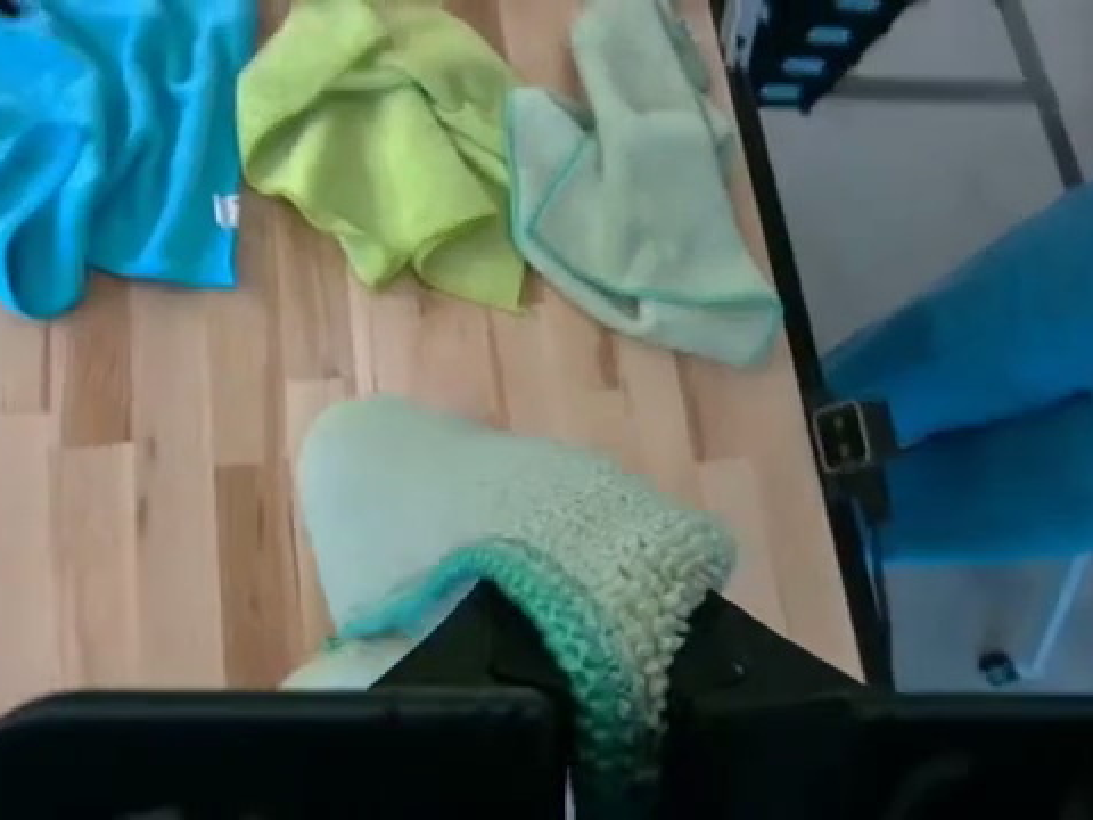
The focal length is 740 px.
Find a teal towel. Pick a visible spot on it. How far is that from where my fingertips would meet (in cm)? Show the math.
Where the fingertips would meet: at (586, 545), depth ≈ 11.0 cm
Teal towel: at (627, 231), depth ≈ 49.9 cm
Ahead = object depth - fingertip depth = 49.9 - 11.0 = 38.9 cm
Right of the fingertips ≈ 6.4 cm
Down from the fingertips ≈ -14.4 cm
Total distance = √(ahead² + right² + down²) = √(38.9² + 6.4² + (-14.4)²) = 42.0 cm
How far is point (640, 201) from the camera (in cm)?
49.7
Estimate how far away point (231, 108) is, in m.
0.48
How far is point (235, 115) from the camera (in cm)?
47.9
